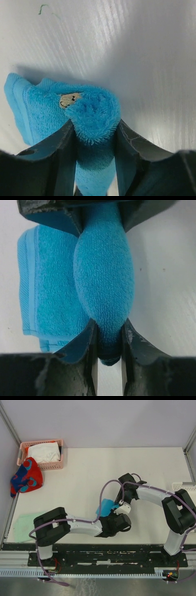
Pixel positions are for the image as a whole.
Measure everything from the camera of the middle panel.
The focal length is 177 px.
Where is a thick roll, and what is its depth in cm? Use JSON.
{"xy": [103, 277], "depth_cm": 11.7}
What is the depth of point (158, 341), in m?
0.156
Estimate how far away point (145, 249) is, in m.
0.160
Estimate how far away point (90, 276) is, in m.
0.118
